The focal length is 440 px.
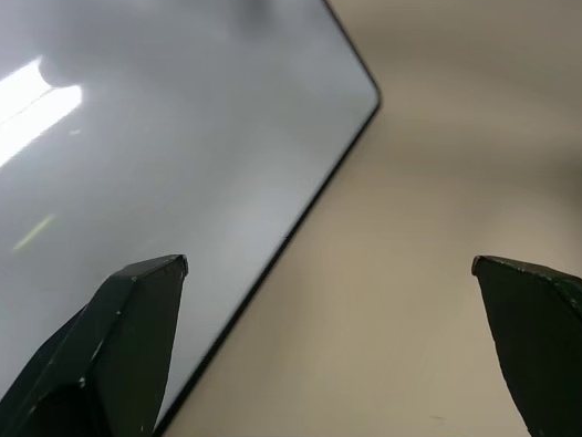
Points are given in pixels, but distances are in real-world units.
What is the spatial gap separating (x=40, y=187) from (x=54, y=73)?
0.159ft

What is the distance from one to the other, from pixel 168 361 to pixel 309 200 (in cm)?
17.5

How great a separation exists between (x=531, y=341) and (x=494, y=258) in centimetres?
2.2

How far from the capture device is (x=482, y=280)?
10.0 centimetres

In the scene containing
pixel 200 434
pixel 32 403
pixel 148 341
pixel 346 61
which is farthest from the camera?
pixel 346 61

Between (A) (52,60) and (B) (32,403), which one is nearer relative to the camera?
(B) (32,403)

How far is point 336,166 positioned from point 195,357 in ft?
0.492

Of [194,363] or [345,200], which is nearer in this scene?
[194,363]

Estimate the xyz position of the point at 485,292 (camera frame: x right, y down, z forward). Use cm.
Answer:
(4.5, 1.7, 9.9)

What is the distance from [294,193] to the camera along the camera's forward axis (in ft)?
0.832

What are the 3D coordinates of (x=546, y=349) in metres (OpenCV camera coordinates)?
(0.045, 0.023, 0.075)

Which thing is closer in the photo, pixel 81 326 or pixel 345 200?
pixel 81 326

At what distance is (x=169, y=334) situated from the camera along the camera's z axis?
9.2 cm

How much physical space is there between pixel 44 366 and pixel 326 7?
12.16 inches

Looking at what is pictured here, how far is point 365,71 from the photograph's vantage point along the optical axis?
0.327 meters

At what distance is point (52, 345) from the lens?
0.209 feet

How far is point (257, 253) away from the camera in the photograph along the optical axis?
22.8cm

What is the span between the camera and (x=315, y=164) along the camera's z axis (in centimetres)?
27.0

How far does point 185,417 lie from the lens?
0.571ft

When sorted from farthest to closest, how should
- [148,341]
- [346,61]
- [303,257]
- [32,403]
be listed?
[346,61] → [303,257] → [148,341] → [32,403]

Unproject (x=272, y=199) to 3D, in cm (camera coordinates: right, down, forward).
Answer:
(-1.0, -1.0, 24.2)

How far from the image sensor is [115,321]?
0.215ft
